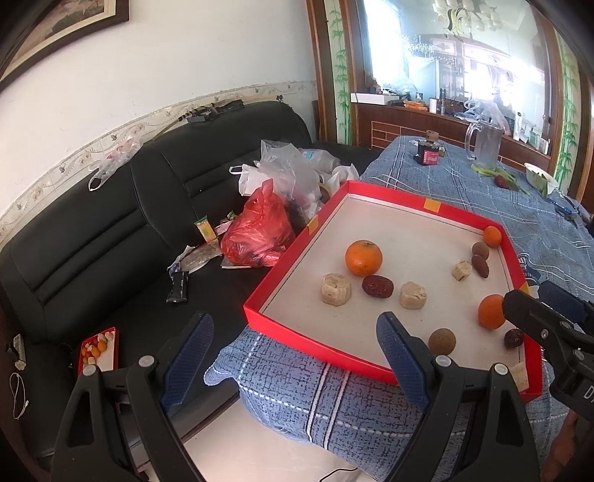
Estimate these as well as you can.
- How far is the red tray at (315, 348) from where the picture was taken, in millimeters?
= 138
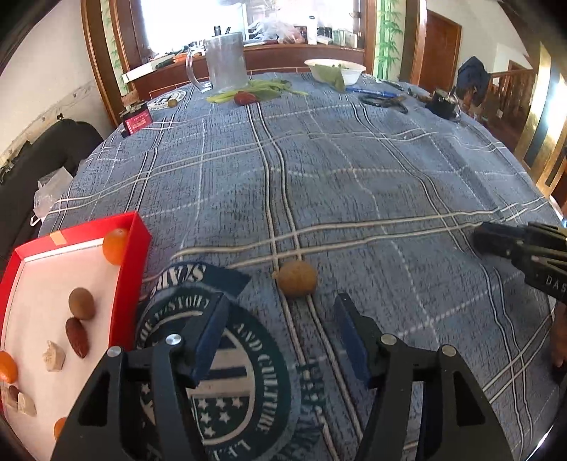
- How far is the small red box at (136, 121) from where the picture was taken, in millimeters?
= 289
